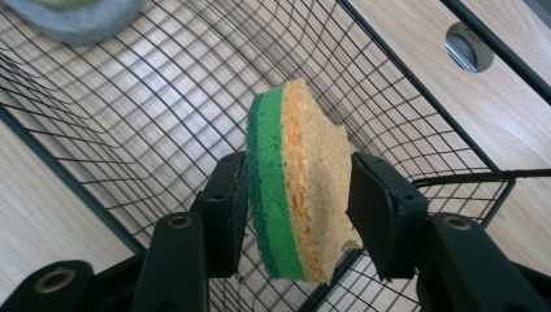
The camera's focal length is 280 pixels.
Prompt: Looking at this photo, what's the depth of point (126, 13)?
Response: 18.4 cm

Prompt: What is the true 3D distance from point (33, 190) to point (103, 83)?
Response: 7.7 cm

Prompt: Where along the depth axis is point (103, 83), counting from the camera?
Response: 18.5 cm

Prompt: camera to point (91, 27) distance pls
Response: 17.4 cm

